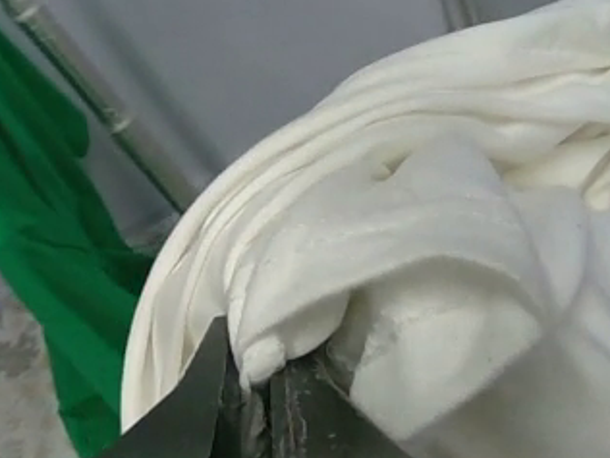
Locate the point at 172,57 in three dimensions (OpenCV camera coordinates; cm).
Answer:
(-13.9, -18.0, 78.8)

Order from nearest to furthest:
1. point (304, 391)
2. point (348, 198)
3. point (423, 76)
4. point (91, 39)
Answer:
1. point (304, 391)
2. point (348, 198)
3. point (423, 76)
4. point (91, 39)

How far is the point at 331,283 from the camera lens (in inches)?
4.56

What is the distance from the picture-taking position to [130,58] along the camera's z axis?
775 mm

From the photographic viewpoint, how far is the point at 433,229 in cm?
12.2

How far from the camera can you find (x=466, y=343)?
0.395 ft

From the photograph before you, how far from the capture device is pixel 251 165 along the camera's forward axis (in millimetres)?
161

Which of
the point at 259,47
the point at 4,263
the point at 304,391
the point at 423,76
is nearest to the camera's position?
the point at 304,391

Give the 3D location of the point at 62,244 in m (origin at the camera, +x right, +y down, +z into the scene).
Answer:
(-0.133, 0.008, 0.408)

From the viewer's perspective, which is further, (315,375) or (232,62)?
(232,62)

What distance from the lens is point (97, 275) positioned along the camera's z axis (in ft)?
1.411

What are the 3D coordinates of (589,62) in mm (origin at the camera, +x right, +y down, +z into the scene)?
(69, -40, 188)

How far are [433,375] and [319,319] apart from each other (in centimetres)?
2.0

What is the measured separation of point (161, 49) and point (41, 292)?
47.4 centimetres

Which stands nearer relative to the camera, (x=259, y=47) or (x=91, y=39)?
(x=91, y=39)

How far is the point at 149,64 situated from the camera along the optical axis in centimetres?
78.5

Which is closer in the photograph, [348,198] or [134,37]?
[348,198]

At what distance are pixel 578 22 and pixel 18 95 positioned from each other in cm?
54.1

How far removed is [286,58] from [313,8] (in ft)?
0.203

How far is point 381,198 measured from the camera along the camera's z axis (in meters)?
0.132

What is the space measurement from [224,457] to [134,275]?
26.84 inches

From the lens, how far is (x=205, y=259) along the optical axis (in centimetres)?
15.8

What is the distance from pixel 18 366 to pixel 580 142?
29.39 inches
